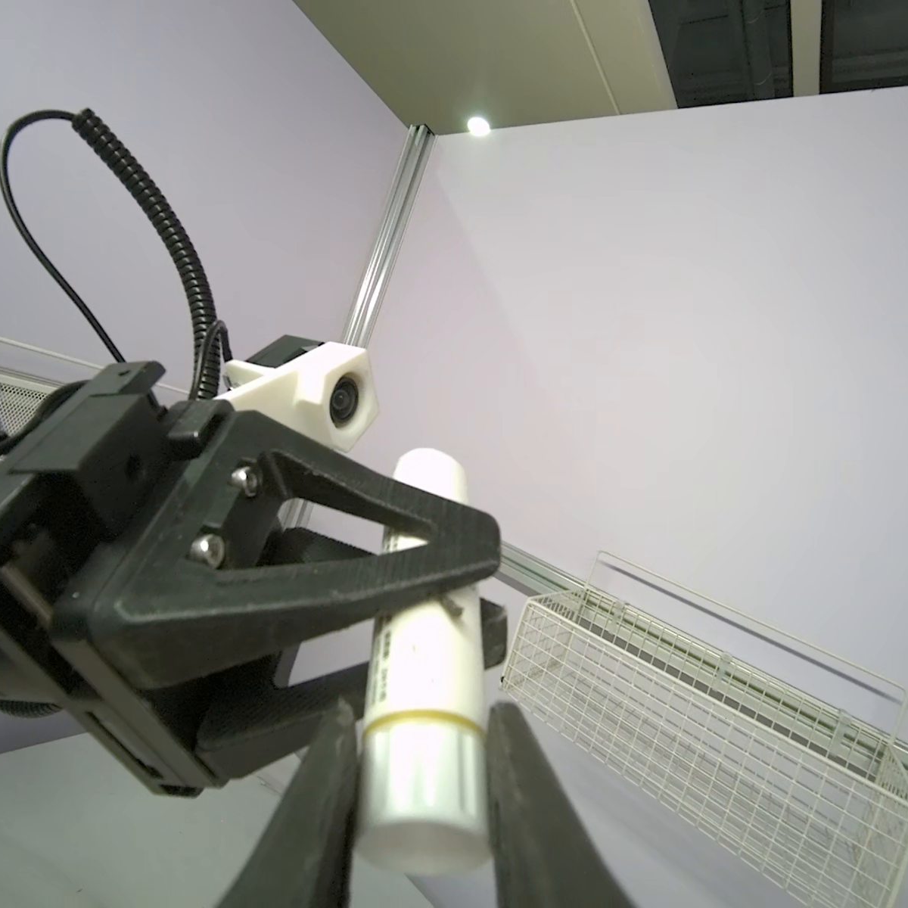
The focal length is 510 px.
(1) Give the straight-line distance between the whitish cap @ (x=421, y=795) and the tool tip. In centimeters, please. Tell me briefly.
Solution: Something like 1.3 cm.
